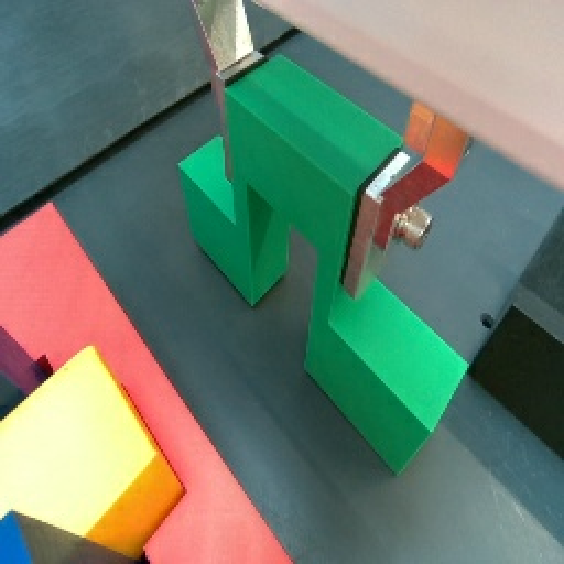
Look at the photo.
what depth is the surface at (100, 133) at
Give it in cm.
~27.0 centimetres

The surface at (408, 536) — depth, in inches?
~5.9 inches

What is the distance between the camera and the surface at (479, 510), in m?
~0.154 metres

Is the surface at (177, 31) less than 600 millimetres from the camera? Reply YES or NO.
YES

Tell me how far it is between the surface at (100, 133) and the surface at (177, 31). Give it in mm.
~96 millimetres

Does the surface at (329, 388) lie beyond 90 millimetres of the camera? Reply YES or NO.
YES

